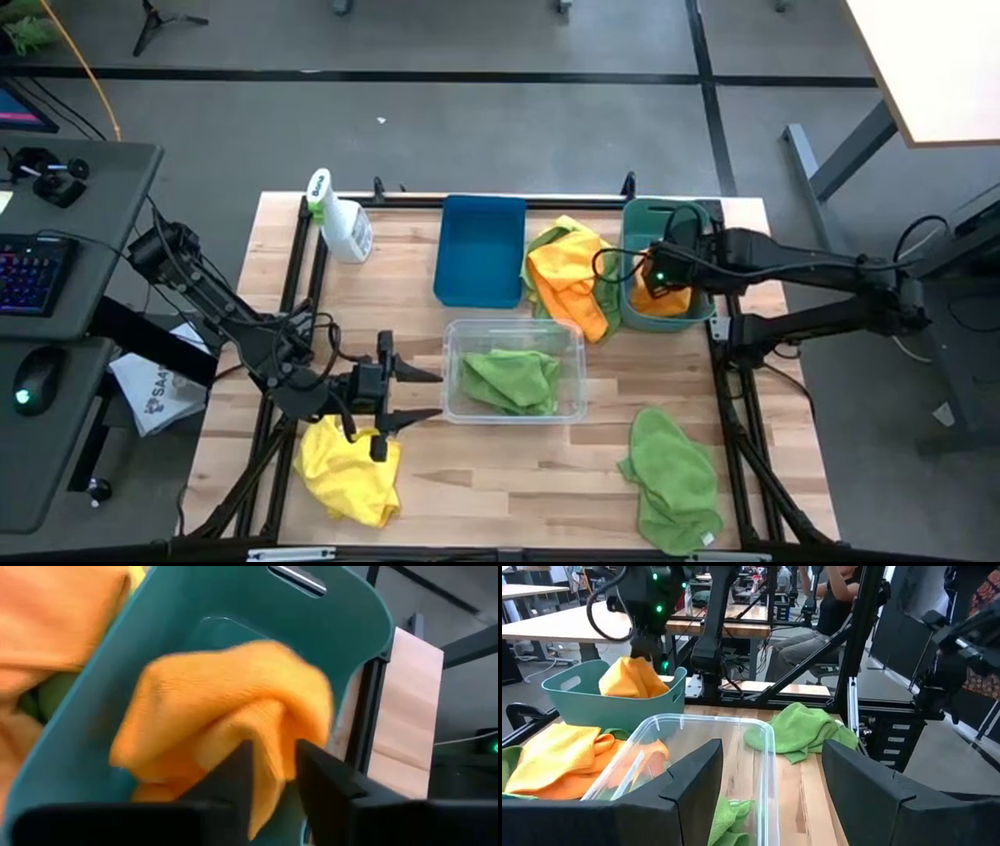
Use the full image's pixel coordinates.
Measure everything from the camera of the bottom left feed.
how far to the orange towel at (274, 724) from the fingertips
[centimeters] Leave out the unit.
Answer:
1.7
